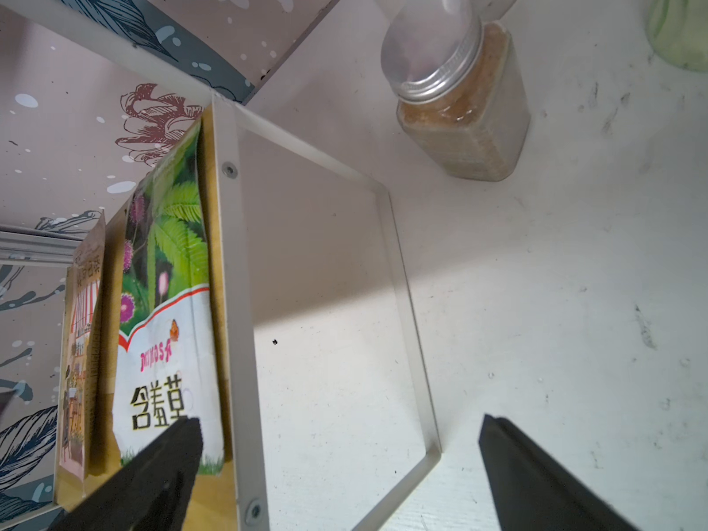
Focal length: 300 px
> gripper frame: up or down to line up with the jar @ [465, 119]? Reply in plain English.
In the end effector's frame, the vertical direction toward the jar @ [465, 119] is up.
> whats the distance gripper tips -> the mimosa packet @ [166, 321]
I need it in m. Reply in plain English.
Distance from the claw tips to the mimosa packet @ [166, 321] is estimated at 0.090 m.
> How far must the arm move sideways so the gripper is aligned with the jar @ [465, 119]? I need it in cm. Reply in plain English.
The side offset from the fingertips to the jar @ [465, 119] works out to 5.9 cm right.
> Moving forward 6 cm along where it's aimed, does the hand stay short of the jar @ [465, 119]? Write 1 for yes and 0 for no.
1
